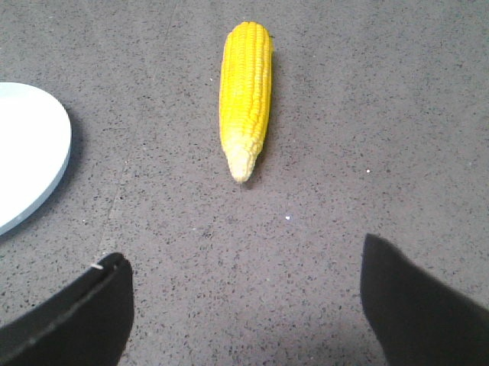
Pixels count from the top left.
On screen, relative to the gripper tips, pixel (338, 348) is lower.
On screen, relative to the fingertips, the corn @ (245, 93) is higher.
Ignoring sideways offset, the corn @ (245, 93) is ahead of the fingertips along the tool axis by 9.4 inches.
